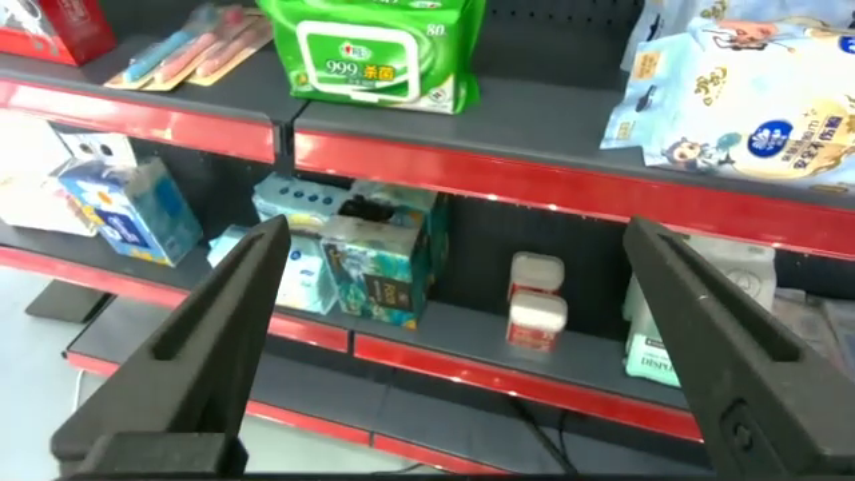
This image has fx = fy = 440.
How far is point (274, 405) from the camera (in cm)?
94.3
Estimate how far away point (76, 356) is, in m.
1.049
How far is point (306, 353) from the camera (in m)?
1.025
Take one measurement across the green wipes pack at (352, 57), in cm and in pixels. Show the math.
Physical size ≈ 18.8 cm
Edges: (278, 57), (472, 57)
Size in the image = 472 − 278 = 194 px
